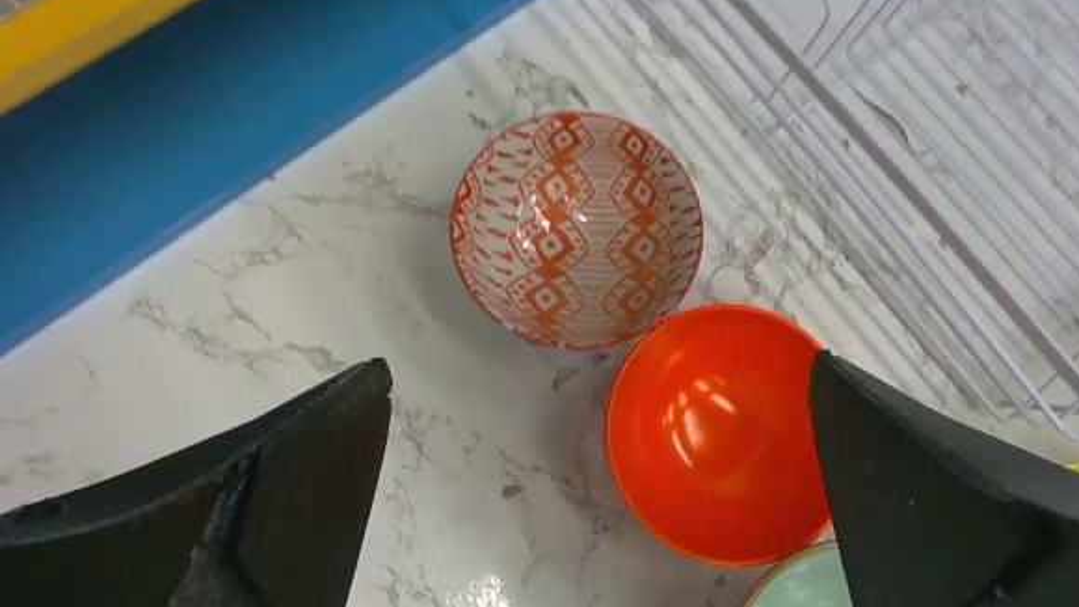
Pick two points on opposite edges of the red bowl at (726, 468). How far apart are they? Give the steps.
True span: about 11.2 cm
Edges: (708, 306), (722, 564)
Apparent span = sqrt((722 - 708)^2 + (564 - 306)^2) = 258 px
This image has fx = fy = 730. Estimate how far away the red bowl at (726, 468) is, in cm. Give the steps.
Depth = focal length * true span / apparent span = 730 * 11.2 / 258 = 31.7 cm
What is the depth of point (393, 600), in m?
0.34
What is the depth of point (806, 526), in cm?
31.6
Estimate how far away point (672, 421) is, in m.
0.34
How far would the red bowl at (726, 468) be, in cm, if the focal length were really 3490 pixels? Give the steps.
Depth = focal length * true span / apparent span = 3490 * 11.2 / 258 = 151.5 cm
